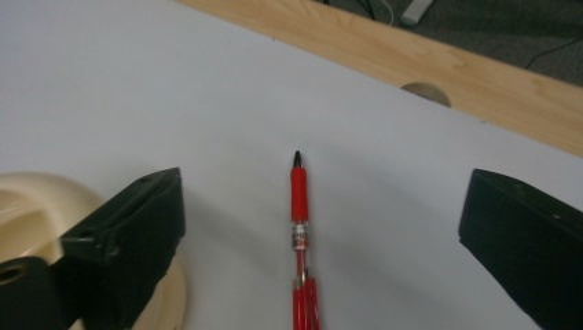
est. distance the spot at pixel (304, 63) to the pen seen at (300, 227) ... 0.16 meters
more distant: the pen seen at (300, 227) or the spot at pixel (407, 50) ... the spot at pixel (407, 50)
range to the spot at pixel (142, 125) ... 0.25 meters
